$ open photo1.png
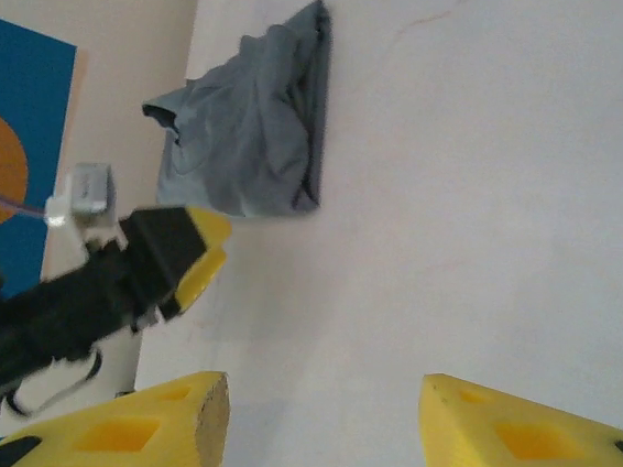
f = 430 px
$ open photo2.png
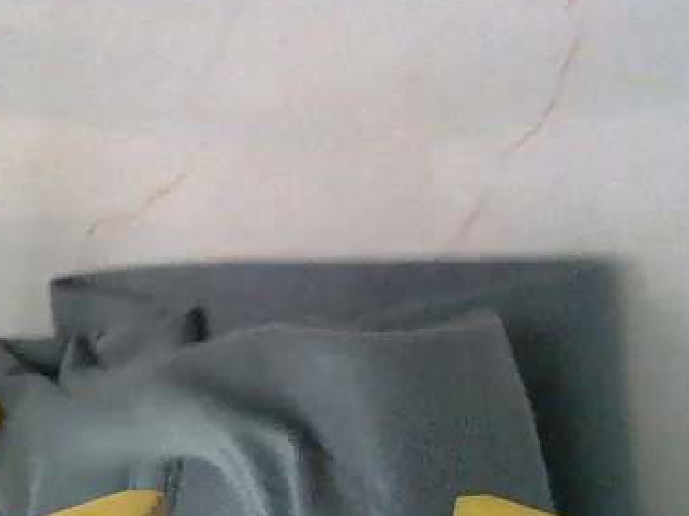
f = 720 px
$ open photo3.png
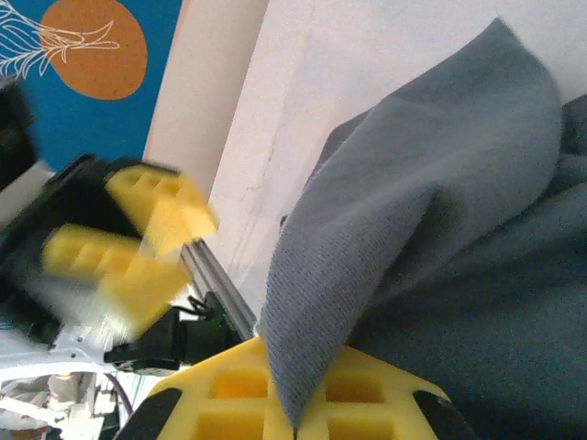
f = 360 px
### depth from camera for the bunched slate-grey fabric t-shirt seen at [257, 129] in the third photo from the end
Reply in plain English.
From the lens, the bunched slate-grey fabric t-shirt seen at [257, 129] in the third photo from the end is about 34.2 cm away.

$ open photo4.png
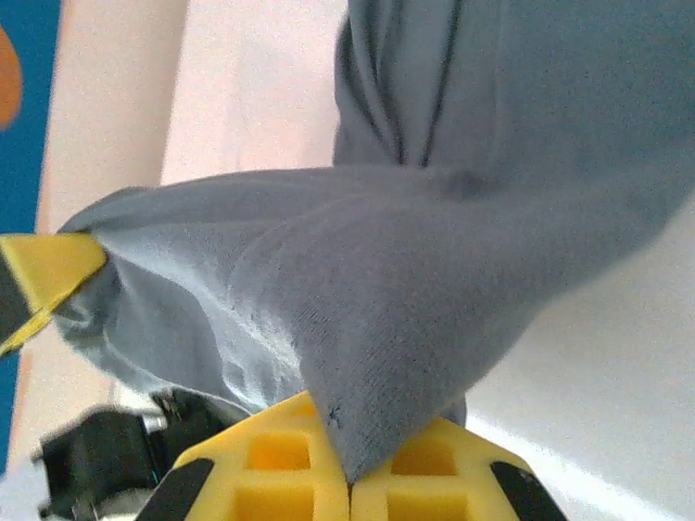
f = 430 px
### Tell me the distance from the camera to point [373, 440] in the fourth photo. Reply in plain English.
The photo places point [373, 440] in the fourth photo at a depth of 6.4 cm.

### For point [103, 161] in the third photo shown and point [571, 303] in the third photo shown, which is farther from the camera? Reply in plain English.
When point [103, 161] in the third photo shown and point [571, 303] in the third photo shown are compared by camera distance, the farther is point [103, 161] in the third photo shown.

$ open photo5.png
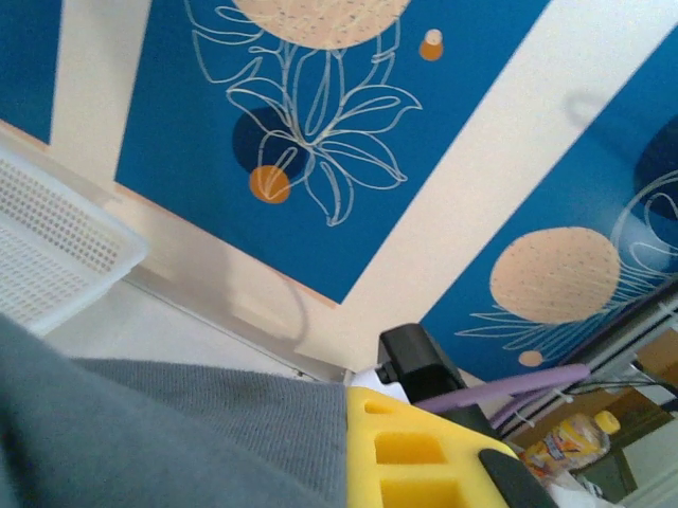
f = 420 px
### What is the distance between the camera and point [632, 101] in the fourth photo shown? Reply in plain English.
The depth of point [632, 101] in the fourth photo shown is 20.2 cm.

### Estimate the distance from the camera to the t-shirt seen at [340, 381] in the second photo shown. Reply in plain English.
Along the camera's viewing axis, the t-shirt seen at [340, 381] in the second photo shown is 14.9 cm out.

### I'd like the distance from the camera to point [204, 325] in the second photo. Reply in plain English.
The distance from the camera to point [204, 325] in the second photo comes out to 24.7 cm.

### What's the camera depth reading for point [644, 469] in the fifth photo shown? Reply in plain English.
Point [644, 469] in the fifth photo shown lies at roughly 207.0 cm from the camera.

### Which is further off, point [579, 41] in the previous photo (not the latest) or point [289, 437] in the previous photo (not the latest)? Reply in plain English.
Checking point [579, 41] in the previous photo (not the latest) against point [289, 437] in the previous photo (not the latest), the farther from the camera turns out to be point [579, 41] in the previous photo (not the latest).

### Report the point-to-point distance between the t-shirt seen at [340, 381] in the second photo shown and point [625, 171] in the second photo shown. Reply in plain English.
The estimated distance from point [625, 171] in the second photo shown to the t-shirt seen at [340, 381] in the second photo shown is 7.3 cm.

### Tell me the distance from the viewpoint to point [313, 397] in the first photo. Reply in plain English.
Along the camera's viewing axis, point [313, 397] in the first photo is 31.7 cm out.

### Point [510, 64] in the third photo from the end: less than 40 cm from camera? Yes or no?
Yes

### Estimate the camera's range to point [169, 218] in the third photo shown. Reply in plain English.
From the look of it, point [169, 218] in the third photo shown is 20.4 cm from the camera.

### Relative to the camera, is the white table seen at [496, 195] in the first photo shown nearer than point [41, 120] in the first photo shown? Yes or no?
Yes

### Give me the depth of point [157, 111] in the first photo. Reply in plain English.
From the lens, point [157, 111] in the first photo is about 46.7 cm away.

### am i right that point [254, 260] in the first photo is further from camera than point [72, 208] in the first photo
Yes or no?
Yes

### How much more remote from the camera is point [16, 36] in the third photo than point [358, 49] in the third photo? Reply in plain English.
The difference in camera distance, point [16, 36] in the third photo minus point [358, 49] in the third photo, is 15.7 cm.

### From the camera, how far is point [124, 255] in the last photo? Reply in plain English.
The estimated depth of point [124, 255] in the last photo from the camera is 61.3 cm.

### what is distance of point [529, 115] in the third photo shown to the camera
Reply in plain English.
From the look of it, point [529, 115] in the third photo shown is 17.8 cm from the camera.

